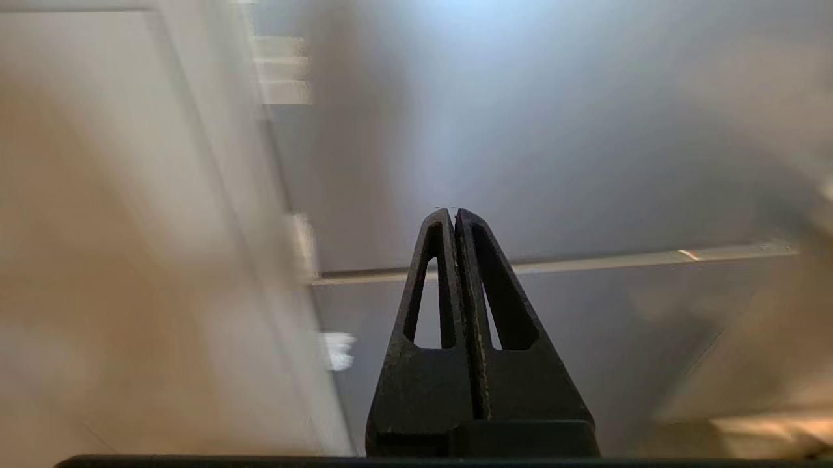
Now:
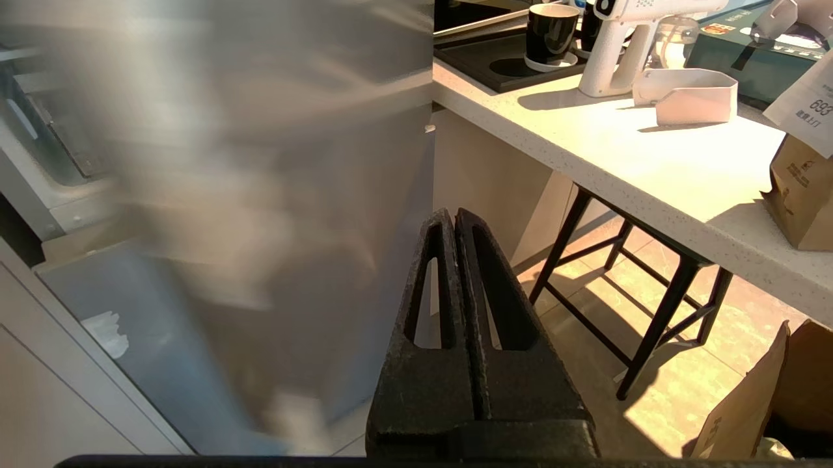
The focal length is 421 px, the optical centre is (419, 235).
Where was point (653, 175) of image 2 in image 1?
out of view
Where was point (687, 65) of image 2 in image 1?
out of view
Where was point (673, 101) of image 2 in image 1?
out of view
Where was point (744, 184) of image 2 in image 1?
out of view
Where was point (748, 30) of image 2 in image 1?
out of view
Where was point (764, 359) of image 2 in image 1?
out of view
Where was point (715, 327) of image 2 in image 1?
out of view
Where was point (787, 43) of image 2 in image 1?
out of view
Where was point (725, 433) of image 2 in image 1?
out of view
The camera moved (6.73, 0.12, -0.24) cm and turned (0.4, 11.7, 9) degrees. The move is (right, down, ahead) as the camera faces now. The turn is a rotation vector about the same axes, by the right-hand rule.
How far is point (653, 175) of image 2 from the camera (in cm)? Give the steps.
Same point in image 1: out of view, so can't triangulate
Estimated depth ≈ 55.4 cm
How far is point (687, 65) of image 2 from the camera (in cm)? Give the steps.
Same point in image 1: out of view, so can't triangulate
Estimated depth ≈ 72.0 cm
